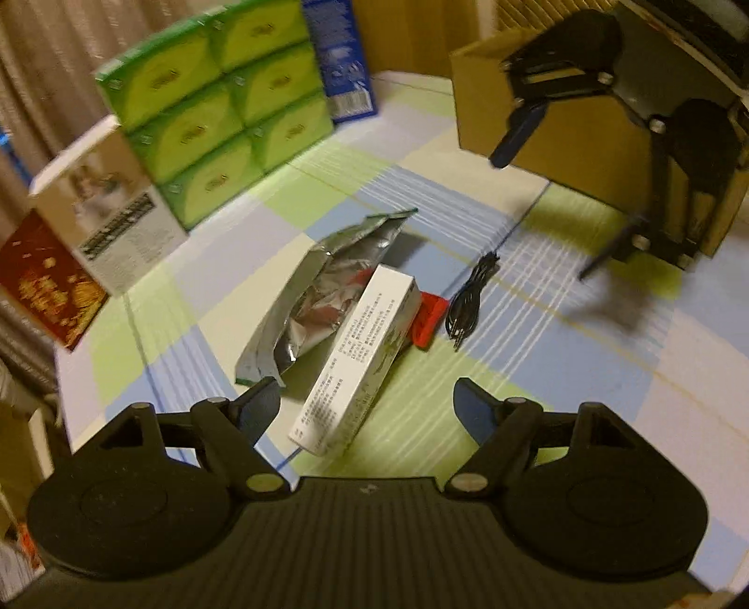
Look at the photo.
Prompt: so where's the small red packet relative to the camera? x, y, z please, in cm, axes x forward, y left, z up.
Response: (25.5, -4.5, -1.6)

Prompt: Could you estimate the x, y, z coordinates of the crumpled silver foil pouch relative to the camera? I'd like them in cm, and the axes are x forward, y left, z up.
Response: (25.3, 3.3, 0.8)

